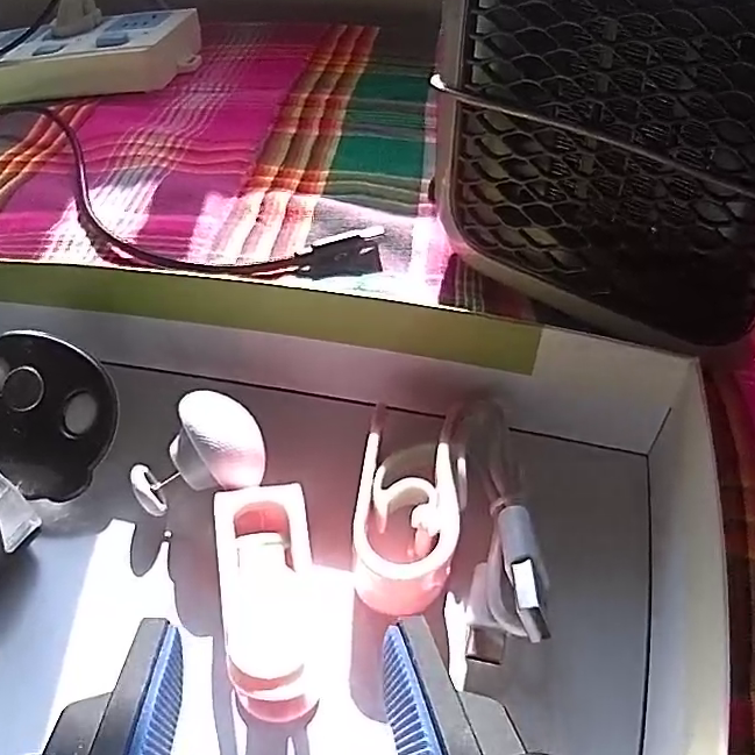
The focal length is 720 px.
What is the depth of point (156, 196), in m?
0.260
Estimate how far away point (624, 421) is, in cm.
16.0
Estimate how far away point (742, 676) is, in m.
0.130
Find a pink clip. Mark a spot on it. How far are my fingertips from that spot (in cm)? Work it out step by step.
Where the fingertips would meet: at (281, 655), depth ≈ 12.9 cm
Pink clip: at (265, 557), depth ≈ 13.6 cm
Ahead = object depth − fingertip depth = 13.6 − 12.9 = 0.7 cm
Right of the fingertips ≈ -0.3 cm
Down from the fingertips ≈ -1.7 cm
Straight-line distance = √(ahead² + right² + down²) = √(0.7² + (-0.3)² + (-1.7)²) = 1.9 cm
